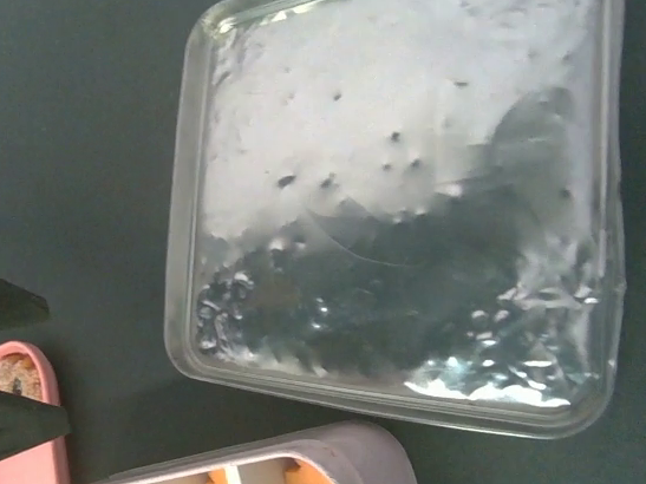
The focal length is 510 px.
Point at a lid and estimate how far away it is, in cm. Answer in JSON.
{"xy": [396, 283], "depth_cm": 20.5}
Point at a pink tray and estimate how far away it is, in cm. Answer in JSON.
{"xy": [27, 478], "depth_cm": 31.4}
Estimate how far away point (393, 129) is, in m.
0.211
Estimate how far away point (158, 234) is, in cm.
27.7
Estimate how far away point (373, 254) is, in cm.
21.1
